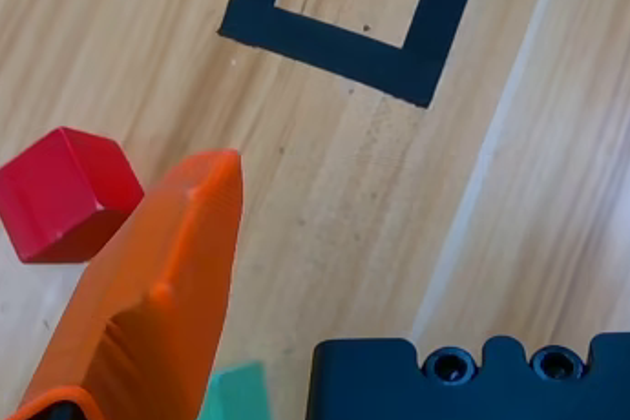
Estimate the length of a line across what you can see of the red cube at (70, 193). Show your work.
Real size ≈ 5.6 cm
Endpoints: (9, 238), (125, 155)
Size in the image = √((125 − 9)² + (238 − 155)²) = 143 px
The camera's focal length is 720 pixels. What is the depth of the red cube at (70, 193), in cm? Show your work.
Depth = focal length × real size ÷ size in the image = 720 × 5.6 ÷ 143 = 28.2 cm
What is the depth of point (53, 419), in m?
0.077
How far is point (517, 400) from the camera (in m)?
0.076
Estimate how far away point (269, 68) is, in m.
0.315
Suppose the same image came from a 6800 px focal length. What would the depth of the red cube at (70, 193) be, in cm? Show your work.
Depth = focal length × real size ÷ size in the image = 6800 × 5.6 ÷ 143 = 266.3 cm
